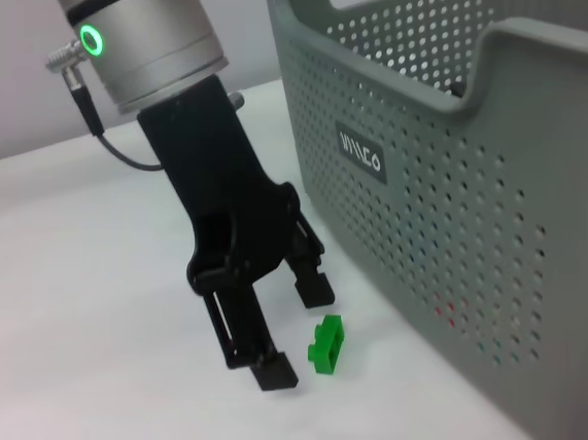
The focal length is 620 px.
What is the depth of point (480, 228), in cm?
25.1
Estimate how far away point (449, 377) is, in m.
0.324
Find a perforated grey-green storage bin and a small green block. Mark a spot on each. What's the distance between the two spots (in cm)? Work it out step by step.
Perforated grey-green storage bin: pixel (460, 214), depth ≈ 26.0 cm
Small green block: pixel (325, 343), depth ≈ 33.8 cm
Gap across the image ≈ 8.8 cm
Depth gap = 33.8 - 26.0 = 7.8 cm
Straight-line distance = sqrt(gap across the image^2 + depth gap^2) = sqrt(8.8^2 + 7.8^2) = 11.8 cm
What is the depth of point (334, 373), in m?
0.340
